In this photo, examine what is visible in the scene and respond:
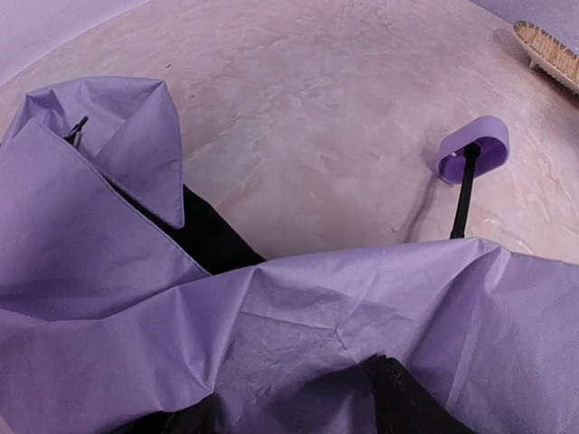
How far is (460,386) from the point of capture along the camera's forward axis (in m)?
0.078

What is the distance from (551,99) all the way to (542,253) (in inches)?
9.97

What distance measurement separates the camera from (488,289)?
0.090 m

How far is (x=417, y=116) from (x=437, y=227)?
3.96 inches

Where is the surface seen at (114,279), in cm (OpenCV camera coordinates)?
(-7.9, 2.8, 12.7)

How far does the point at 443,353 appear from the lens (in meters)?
0.088

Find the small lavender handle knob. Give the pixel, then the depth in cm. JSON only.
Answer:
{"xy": [474, 149], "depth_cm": 16.7}

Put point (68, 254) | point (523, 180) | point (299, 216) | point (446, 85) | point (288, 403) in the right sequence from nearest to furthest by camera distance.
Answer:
point (288, 403) → point (68, 254) → point (299, 216) → point (523, 180) → point (446, 85)

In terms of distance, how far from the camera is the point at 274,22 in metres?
0.295

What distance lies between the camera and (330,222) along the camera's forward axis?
0.582ft

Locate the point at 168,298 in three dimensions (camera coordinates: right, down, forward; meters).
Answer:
(-0.042, 0.028, 0.102)

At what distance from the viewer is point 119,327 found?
0.306 ft

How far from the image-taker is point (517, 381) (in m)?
0.068

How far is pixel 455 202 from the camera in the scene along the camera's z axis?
192 millimetres

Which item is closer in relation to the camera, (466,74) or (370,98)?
(370,98)

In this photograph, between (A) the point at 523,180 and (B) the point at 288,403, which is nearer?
(B) the point at 288,403

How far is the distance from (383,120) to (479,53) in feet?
0.746

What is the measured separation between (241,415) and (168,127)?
0.133 metres
